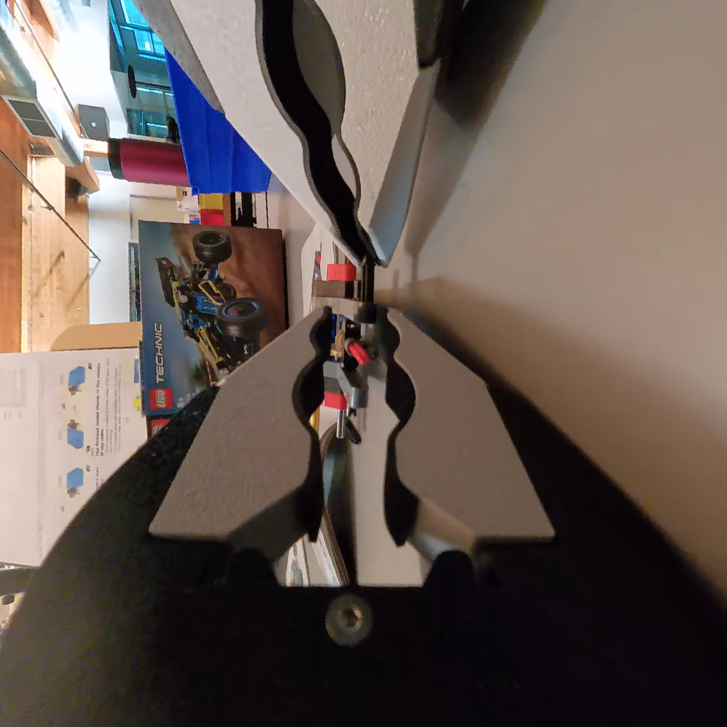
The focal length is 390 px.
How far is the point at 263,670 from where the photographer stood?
0.046 m

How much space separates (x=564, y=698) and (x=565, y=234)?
0.251 ft

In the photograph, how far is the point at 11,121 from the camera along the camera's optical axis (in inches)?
183.71

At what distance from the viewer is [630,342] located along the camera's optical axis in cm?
7.0

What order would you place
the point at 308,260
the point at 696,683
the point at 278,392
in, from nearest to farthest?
the point at 696,683 → the point at 278,392 → the point at 308,260

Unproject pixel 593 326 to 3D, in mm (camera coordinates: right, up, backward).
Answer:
(45, 8, -77)

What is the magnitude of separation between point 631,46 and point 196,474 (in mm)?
109

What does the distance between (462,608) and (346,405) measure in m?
0.136

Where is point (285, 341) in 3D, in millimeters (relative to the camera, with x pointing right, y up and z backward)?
(-23, 7, -113)

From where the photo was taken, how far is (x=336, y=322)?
0.555ft

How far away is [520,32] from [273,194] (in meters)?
0.458

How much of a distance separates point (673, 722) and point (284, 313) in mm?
403

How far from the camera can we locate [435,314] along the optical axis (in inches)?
5.19

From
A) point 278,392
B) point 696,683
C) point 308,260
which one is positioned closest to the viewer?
point 696,683

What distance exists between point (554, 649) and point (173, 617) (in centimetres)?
4.8

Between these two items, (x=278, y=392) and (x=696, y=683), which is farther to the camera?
(x=278, y=392)

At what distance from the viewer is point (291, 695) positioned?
4.5cm

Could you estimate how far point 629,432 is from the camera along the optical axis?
7.2cm

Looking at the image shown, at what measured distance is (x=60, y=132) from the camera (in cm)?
459.9

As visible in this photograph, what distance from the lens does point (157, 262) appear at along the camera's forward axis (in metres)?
0.373

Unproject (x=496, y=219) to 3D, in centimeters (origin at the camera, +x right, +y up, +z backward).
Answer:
(3.4, 3.8, -10.1)
